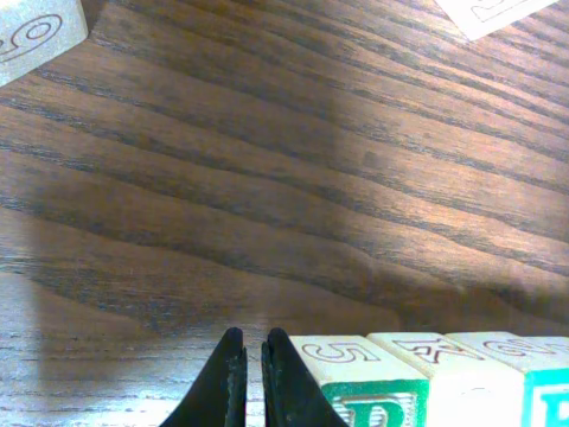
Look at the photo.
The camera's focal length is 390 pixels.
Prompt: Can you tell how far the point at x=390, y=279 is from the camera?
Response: Close to 0.126 m.

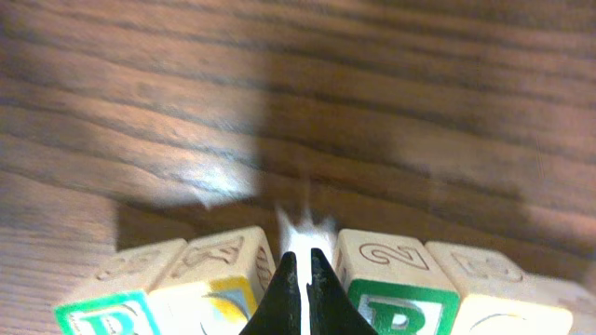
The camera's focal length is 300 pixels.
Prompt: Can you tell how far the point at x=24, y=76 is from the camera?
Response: Close to 0.101 m.

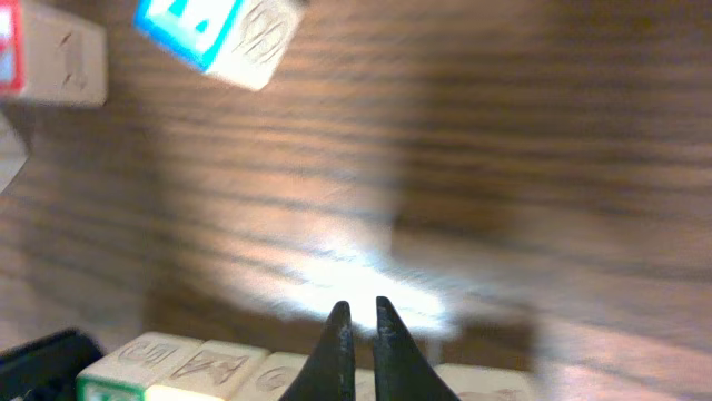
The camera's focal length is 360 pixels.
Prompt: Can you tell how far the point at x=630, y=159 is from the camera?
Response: Close to 0.100 m.

